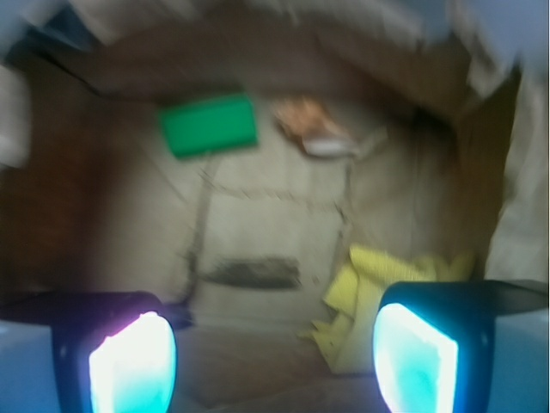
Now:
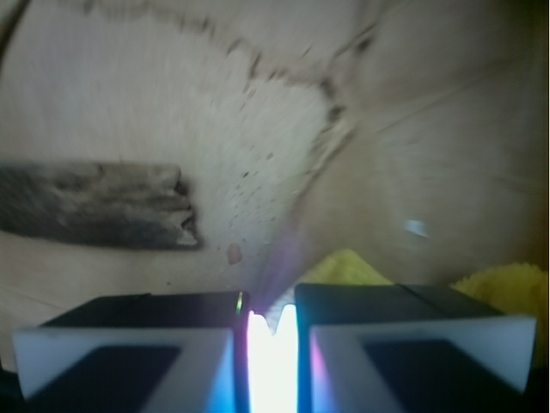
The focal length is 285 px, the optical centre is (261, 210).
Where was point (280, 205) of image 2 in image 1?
[329, 257]
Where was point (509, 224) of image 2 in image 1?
[424, 248]
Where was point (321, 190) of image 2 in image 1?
[344, 249]
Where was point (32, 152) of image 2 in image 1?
[226, 254]
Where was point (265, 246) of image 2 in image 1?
[326, 275]
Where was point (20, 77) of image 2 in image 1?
[216, 223]
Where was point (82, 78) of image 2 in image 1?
[244, 221]
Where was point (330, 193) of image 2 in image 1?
[348, 249]
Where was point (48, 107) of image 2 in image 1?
[231, 234]
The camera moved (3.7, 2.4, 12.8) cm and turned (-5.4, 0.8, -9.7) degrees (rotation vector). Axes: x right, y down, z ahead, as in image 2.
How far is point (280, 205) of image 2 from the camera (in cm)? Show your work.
In image 1: (329, 257)
Lens distortion: small
Corrected for the turn = (329, 257) rotated by (5.4, -0.8, 9.7) degrees = (317, 240)
Shift in x = 317 - 280 = 37 px
Pixels from centre = 317 - 261 = 56 px
Depth = (focal length · move right - pixels from centre · move ahead) / shift = (285 · 3.7 - 56 · 12.8) / 37 = (1054.5 - 716.8) / 37 = 337.7 / 37 = 9.1 cm
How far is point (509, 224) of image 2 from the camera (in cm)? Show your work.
In image 1: (424, 248)
Lens distortion: too large to triangulate
Depth by eye ≈ 8.1 cm
